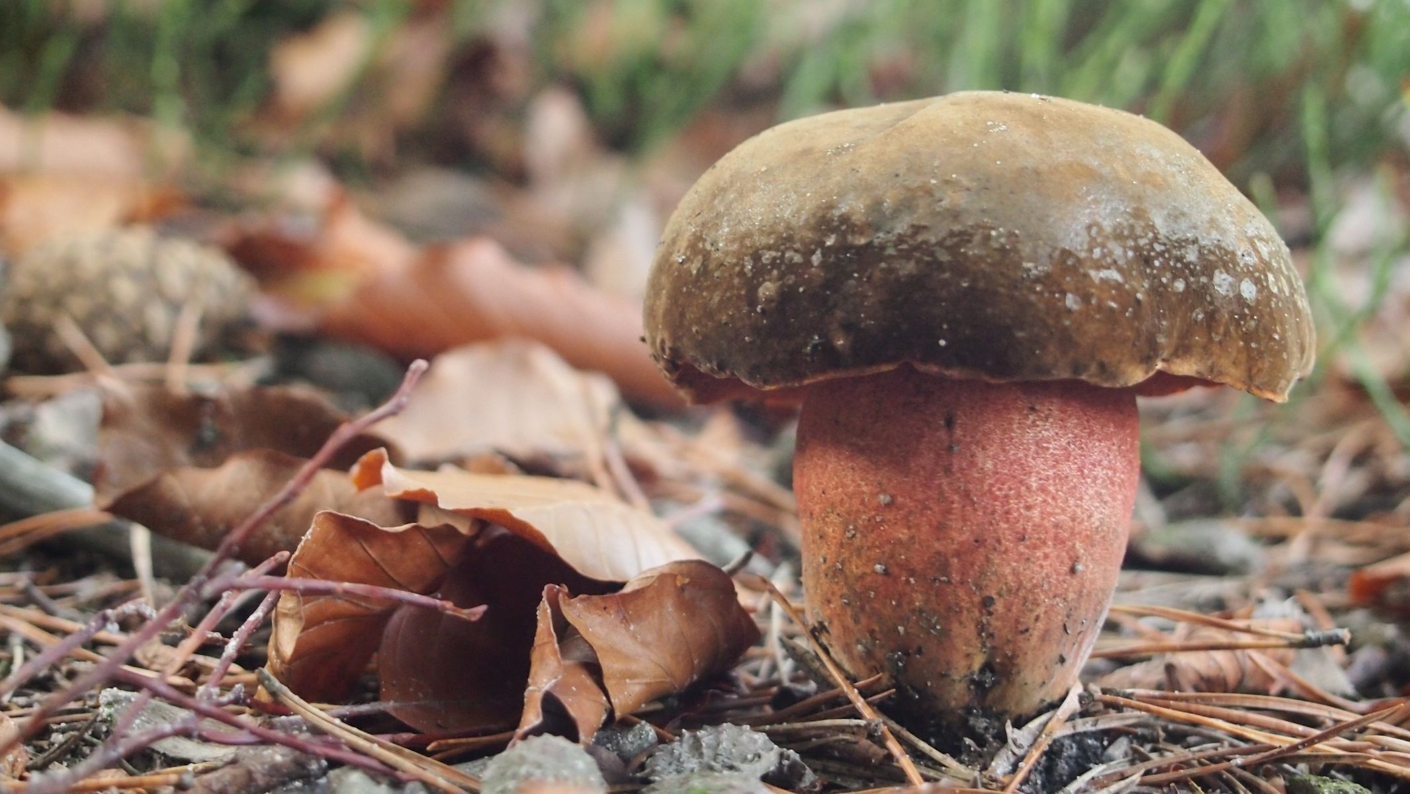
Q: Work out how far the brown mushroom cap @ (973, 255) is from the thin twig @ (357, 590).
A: 10.0 cm
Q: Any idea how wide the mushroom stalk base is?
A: 5.4 cm
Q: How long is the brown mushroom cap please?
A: 9.6 cm
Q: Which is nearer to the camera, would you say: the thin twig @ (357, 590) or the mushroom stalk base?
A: The thin twig
